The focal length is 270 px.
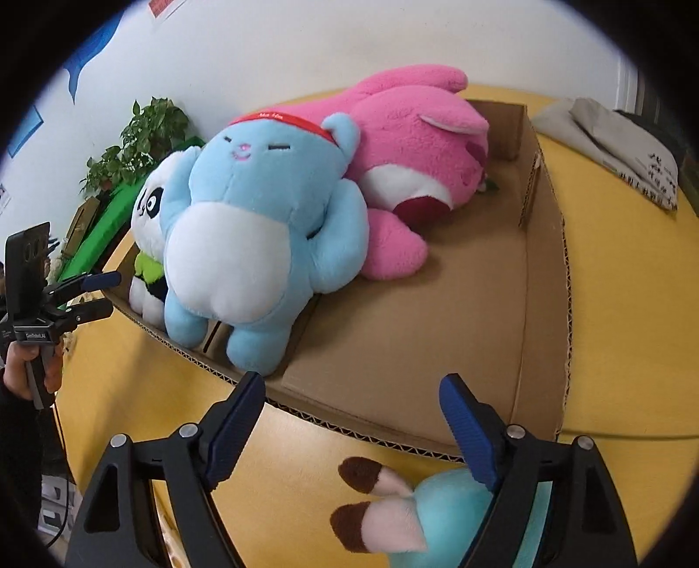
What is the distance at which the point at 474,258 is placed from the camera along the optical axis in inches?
8.41

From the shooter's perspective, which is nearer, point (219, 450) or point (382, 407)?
point (219, 450)

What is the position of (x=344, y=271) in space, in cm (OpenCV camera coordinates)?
(-0.5, -2.2, 19.5)

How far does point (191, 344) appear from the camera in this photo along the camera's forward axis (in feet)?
0.64

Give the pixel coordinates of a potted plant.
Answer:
(140, 140)

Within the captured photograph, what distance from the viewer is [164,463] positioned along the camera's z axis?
5.3cm

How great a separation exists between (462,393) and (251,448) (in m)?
0.16

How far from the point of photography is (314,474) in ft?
0.51

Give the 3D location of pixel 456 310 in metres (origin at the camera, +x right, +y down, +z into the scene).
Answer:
(0.080, 0.007, 0.194)

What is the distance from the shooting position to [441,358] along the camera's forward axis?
0.18 meters

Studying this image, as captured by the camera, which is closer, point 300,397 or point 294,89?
point 300,397

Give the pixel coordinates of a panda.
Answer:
(151, 206)

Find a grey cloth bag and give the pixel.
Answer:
[612,144]

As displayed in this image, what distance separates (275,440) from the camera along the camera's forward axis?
0.574 feet

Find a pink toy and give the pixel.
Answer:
[415,144]

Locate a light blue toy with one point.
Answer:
(262, 227)

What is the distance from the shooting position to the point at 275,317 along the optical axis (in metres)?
0.19

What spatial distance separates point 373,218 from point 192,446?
19.9 centimetres

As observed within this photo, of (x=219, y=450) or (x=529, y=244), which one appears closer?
(x=219, y=450)

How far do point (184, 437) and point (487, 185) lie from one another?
334mm

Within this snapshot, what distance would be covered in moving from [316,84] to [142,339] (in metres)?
0.90

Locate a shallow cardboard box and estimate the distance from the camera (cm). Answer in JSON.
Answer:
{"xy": [437, 332], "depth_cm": 18.9}

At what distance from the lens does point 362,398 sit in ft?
0.58
